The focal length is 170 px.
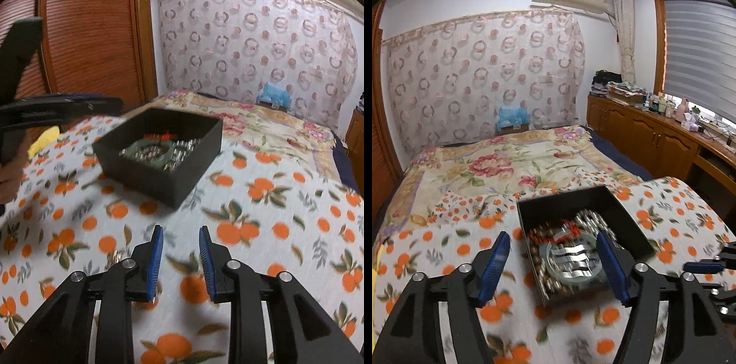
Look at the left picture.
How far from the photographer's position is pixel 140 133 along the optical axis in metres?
0.27

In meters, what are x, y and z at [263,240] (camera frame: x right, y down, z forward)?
(0.082, 0.058, 0.152)

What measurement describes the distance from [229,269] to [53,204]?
25.0 cm

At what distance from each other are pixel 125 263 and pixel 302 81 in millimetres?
2084

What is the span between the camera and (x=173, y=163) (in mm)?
209

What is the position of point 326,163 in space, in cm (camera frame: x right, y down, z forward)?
(77.1, -10.9, 68.1)

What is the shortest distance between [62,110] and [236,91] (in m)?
2.06

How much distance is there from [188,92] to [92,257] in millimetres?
1431

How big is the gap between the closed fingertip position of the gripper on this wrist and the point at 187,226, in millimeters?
44

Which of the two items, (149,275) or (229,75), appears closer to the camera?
(149,275)

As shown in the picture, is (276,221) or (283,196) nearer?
(276,221)

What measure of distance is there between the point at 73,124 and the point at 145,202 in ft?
3.00

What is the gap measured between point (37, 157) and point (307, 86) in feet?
7.08

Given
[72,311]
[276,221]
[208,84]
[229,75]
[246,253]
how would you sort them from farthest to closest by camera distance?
[208,84] → [229,75] → [276,221] → [246,253] → [72,311]

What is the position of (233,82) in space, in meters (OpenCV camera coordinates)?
(0.586, -1.150, 1.689)

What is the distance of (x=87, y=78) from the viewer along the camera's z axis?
762 mm

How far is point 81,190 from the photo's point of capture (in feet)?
0.72

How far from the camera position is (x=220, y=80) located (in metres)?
1.74

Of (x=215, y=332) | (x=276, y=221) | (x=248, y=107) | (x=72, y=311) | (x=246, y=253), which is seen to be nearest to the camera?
(x=72, y=311)

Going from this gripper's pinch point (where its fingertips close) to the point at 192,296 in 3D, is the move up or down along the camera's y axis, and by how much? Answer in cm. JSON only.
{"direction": "down", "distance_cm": 5.4}

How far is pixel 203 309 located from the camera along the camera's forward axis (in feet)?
0.37

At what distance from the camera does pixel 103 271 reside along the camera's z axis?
13.8 centimetres

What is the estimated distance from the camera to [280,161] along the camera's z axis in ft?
0.77

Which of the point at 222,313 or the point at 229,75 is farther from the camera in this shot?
the point at 229,75

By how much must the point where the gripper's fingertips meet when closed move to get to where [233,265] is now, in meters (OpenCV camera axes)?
(0.025, -0.002, -0.054)

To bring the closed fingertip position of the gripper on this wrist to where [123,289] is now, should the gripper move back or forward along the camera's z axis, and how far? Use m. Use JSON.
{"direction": "back", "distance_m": 0.069}

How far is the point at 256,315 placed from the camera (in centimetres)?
4.4
